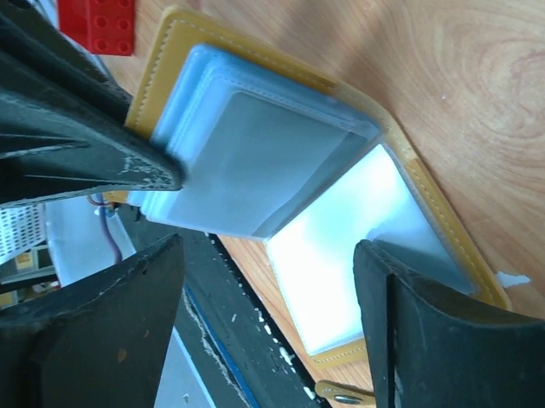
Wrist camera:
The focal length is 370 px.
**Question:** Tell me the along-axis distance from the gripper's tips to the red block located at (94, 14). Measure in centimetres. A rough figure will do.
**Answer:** 19

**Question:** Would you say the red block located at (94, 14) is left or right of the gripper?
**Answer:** left

